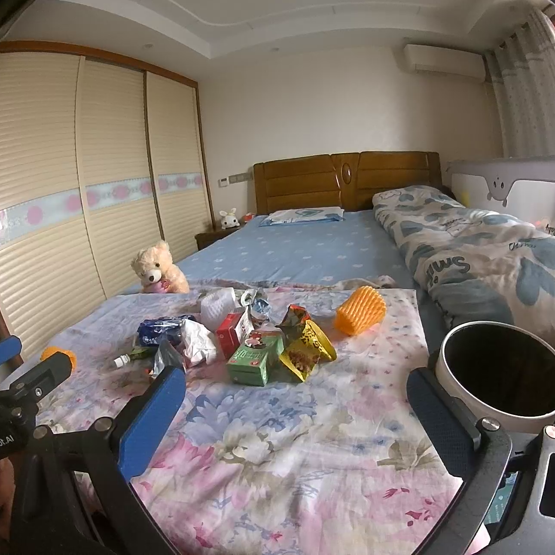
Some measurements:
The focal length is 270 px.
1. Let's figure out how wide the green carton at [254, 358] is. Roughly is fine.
2in
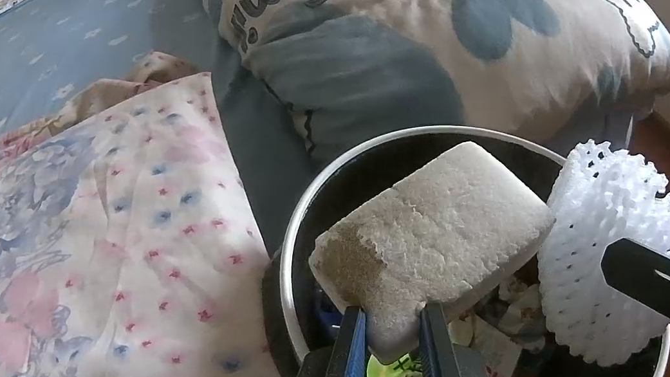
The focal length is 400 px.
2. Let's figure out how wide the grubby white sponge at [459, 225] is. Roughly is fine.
2in
